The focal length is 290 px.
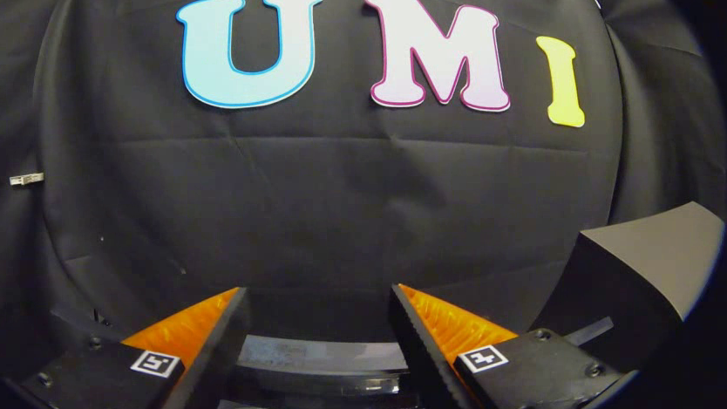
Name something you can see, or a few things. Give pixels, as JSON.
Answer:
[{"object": "washing machine", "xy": [313, 364]}]

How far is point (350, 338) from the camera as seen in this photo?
0.729 m

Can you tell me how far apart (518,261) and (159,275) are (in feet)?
3.249

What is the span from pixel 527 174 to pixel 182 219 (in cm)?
85.9

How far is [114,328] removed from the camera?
0.607m

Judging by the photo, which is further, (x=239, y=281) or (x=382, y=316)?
(x=382, y=316)

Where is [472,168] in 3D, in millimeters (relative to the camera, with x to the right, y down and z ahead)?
(258, -90, 630)

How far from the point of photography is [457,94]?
572 millimetres

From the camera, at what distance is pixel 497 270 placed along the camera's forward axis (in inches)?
28.87

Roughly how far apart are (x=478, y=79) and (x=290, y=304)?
76.8 centimetres

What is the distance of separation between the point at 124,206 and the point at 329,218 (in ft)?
1.679

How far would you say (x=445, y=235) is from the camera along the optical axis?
0.667 m

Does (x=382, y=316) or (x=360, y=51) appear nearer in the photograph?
(x=360, y=51)

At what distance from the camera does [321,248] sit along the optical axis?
2.055ft

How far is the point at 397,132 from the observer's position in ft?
1.886

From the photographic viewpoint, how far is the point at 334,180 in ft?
1.917

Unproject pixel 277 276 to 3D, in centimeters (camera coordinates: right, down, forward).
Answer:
(-19.6, 19.9, 63.2)
